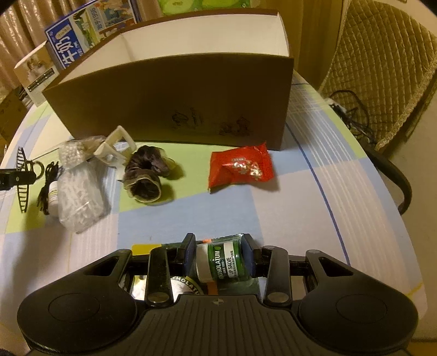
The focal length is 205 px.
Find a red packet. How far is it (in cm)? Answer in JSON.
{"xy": [240, 167], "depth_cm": 19.2}
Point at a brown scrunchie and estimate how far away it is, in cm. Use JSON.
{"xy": [144, 175], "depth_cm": 18.4}
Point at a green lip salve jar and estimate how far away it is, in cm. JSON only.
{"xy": [221, 262], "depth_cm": 12.9}
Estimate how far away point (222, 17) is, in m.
0.277
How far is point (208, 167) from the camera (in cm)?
23.0
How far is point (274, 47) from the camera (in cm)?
31.2
